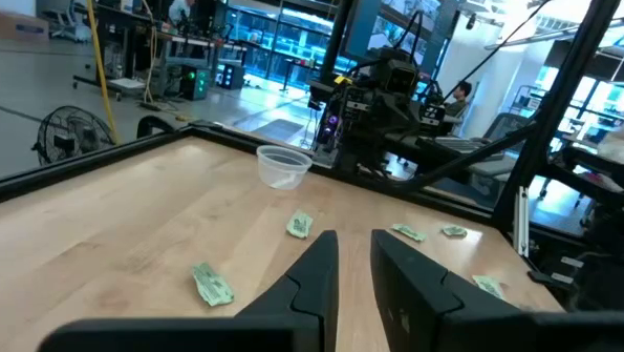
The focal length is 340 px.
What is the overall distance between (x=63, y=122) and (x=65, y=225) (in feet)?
5.378

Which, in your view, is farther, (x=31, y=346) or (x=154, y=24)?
(x=154, y=24)

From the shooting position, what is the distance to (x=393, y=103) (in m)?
0.573

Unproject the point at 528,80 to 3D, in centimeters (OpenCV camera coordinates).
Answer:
(270.3, -119.5, 415.9)

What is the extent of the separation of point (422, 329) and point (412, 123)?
514 millimetres

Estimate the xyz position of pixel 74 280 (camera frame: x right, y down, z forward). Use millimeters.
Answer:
(-216, 95, 310)

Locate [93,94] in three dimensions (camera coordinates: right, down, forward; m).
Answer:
(-2.460, -0.923, 3.874)

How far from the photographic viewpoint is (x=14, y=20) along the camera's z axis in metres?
4.895

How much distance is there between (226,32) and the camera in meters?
4.724

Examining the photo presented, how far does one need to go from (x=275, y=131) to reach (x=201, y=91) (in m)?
1.482

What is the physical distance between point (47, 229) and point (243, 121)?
3.606 m

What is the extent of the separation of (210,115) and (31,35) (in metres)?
3.608

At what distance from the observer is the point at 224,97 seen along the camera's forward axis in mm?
4954

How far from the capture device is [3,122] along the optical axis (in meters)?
2.670

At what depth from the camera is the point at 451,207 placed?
74.9 cm

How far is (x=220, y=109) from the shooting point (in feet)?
13.540

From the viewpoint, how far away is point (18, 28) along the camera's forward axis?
4955mm

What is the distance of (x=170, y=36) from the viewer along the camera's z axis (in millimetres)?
4003

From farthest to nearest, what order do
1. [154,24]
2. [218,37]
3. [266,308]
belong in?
[218,37] → [154,24] → [266,308]

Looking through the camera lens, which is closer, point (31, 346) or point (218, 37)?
point (31, 346)

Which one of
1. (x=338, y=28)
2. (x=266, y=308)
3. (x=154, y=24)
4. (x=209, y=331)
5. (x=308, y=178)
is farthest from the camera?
(x=154, y=24)

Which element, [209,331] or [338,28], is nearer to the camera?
[209,331]

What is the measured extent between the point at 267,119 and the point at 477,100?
2.740 metres
